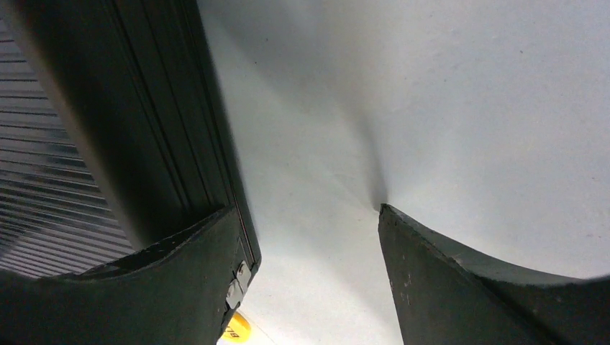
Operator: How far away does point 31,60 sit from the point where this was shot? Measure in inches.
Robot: roughly 3.3 in
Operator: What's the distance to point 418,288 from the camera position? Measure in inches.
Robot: roughly 3.7 in
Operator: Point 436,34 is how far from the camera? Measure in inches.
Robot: roughly 4.0 in
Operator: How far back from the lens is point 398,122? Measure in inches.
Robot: roughly 4.9 in
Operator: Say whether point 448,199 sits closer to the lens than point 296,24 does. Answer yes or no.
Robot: no
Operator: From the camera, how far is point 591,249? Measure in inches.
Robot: roughly 5.0 in
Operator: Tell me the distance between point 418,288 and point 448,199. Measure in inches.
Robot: roughly 2.2 in
